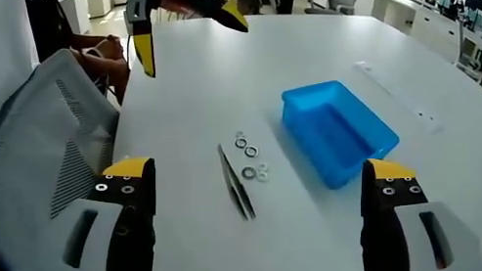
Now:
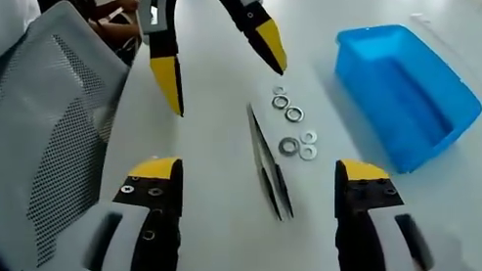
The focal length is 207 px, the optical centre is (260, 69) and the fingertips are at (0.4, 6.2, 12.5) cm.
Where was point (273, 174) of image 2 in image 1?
[239, 190]
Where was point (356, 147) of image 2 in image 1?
[297, 172]
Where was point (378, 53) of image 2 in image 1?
[317, 103]
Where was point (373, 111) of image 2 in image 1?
[310, 147]
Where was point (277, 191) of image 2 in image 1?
[243, 201]
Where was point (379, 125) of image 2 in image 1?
[315, 157]
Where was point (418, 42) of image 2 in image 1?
[349, 94]
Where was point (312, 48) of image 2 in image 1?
[265, 101]
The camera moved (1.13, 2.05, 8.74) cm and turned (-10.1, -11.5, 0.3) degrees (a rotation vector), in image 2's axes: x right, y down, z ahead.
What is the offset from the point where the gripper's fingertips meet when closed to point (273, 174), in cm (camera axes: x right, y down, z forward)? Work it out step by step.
Same point in image 1: (239, 190)
Lens distortion: too large to triangulate
Estimated depth ≈ 15.8 cm
Right of the camera ≈ 1.1 cm
Down from the camera ≈ 8.8 cm
Offset = (right, down, depth) - fingertips = (1.1, 8.8, 15.8) - (0.4, 6.2, 12.5) = (0.7, 2.6, 3.3) cm
Would closing now pinch that exact spot? no
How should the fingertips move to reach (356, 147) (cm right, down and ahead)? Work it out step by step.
Same point in image 1: (297, 172)
Lens distortion: too large to triangulate
Estimated depth ≈ 17.0 cm
Right of the camera ≈ 9.0 cm
Down from the camera ≈ 7.3 cm
Offset = (right, down, depth) - fingertips = (9.0, 7.3, 17.0) - (0.4, 6.2, 12.5) = (8.6, 1.1, 4.5) cm
Would closing now pinch that exact spot? no
